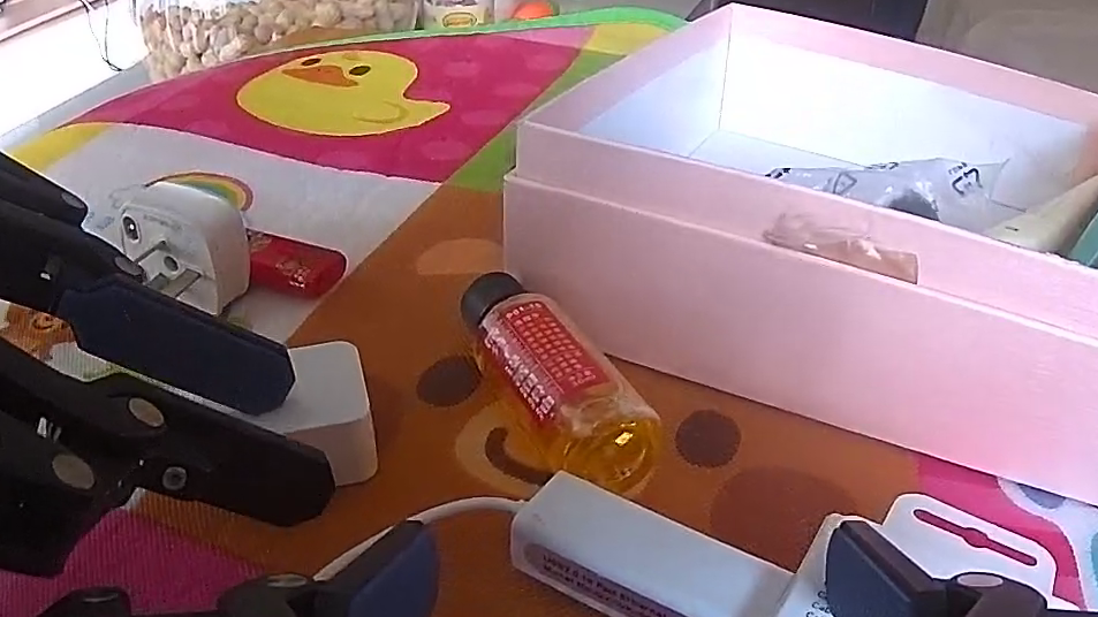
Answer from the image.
Prompt: Trimming the picture strip by strip from its top, does the red-labelled amber bottle seen at (561, 382) survive longer than the white adapter seen at (642, 584)?
Response: no

Prompt: Which thirds line would the pink box seen at (849, 342) have to cross the centre of the frame to reach: right or left?
Response: left

Prompt: Which way should the camera pan to push the pink box seen at (849, 342) further from the centre of the view, left or right?
Response: left

